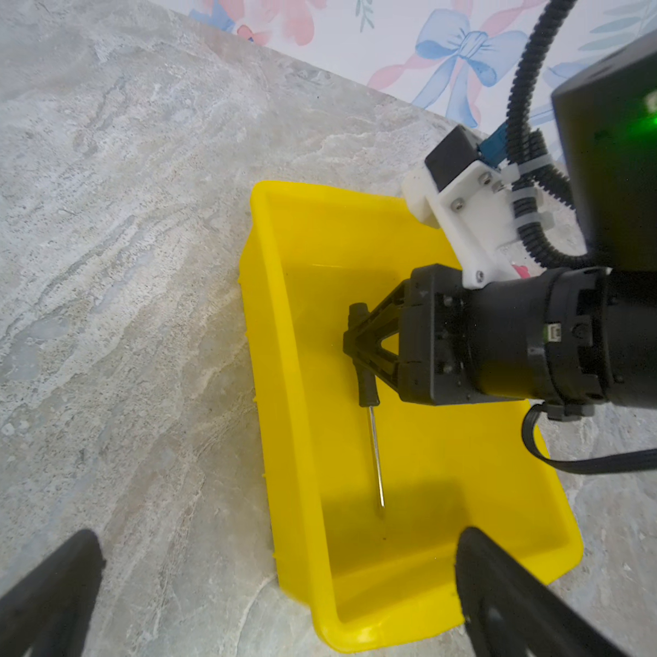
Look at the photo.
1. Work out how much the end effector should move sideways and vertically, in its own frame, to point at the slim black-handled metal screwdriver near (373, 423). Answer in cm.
7.3 cm to the right and 9.3 cm down
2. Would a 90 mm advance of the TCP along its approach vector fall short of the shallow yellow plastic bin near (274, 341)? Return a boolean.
True
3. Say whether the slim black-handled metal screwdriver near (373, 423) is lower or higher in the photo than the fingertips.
Higher
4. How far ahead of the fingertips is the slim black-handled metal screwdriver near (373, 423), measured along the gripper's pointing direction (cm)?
15.9 cm
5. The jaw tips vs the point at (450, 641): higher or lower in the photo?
Higher
